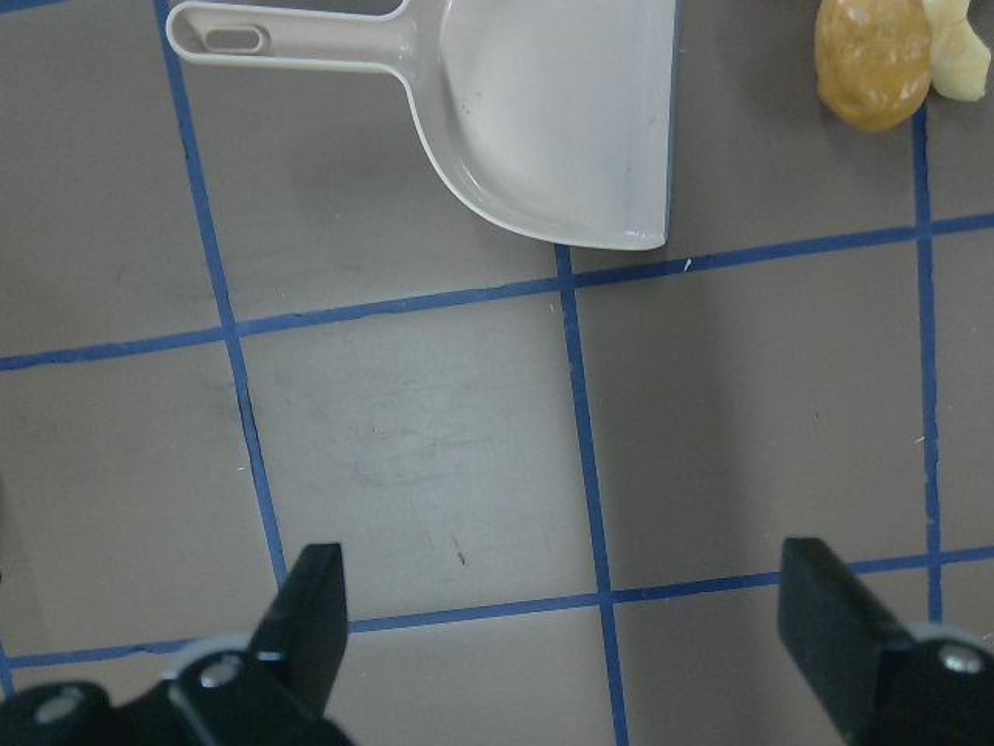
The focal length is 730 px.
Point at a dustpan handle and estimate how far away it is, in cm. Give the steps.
Position in the image: (205, 31)
Opposite edges: (168, 37), (413, 37)
Span in the image = 413 - 168 = 245 px
Physical span ≈ 13.7 cm
Distance from the camera = focal length * physical span / span in the image = 730 * 13.7 / 245 = 40.8 cm
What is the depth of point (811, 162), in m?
0.475
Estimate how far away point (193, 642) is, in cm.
56.1
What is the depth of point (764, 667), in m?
0.547
